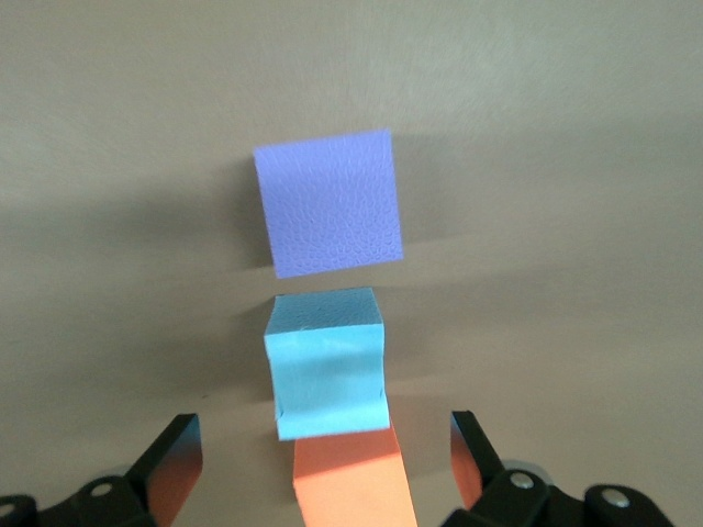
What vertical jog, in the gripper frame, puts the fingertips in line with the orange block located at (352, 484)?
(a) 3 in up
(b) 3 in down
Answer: (b)
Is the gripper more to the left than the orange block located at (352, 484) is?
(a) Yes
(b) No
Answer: (a)
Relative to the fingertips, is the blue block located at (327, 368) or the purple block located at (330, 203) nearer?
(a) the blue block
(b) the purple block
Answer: (a)
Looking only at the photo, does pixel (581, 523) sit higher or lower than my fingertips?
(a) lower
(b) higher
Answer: (a)
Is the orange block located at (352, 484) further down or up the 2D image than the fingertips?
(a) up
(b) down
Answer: (b)
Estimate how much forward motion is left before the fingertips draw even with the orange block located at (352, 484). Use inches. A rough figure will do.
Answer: 2 in
